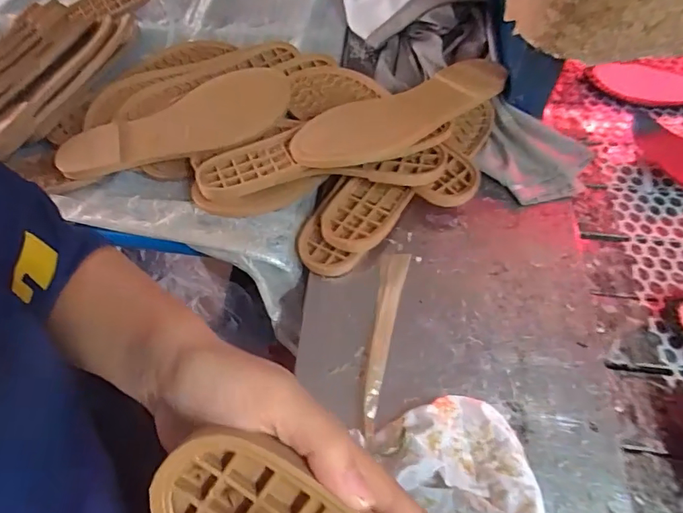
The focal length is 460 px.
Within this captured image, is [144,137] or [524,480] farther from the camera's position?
[144,137]

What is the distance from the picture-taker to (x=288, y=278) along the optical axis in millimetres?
413

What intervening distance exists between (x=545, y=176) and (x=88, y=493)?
44.6cm

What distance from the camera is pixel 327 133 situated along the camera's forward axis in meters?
0.43

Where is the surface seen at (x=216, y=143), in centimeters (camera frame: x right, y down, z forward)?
(-12.4, -11.3, 45.4)

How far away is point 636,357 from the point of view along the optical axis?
39.7cm

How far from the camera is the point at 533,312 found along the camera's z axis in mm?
387

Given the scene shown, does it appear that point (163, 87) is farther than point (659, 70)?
No

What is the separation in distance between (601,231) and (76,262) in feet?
1.53

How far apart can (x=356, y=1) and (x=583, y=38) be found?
12.08 inches

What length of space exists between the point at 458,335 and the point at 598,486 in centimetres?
13.4

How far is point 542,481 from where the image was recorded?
0.32 m

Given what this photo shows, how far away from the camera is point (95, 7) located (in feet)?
2.02

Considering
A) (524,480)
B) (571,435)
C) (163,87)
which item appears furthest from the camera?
(163,87)

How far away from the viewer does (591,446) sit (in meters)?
0.33

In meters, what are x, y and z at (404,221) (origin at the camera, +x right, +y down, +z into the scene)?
(0.059, -0.033, 0.440)

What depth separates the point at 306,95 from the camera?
50.3 cm

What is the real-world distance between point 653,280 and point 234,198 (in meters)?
0.39

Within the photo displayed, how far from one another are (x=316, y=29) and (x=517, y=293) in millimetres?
416

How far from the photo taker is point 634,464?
13.96 inches

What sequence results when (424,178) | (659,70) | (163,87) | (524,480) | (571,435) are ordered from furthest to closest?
(659,70), (163,87), (424,178), (571,435), (524,480)

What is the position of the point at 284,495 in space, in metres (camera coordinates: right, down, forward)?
(-0.023, 0.094, 0.182)

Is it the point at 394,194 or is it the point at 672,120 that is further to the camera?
the point at 672,120
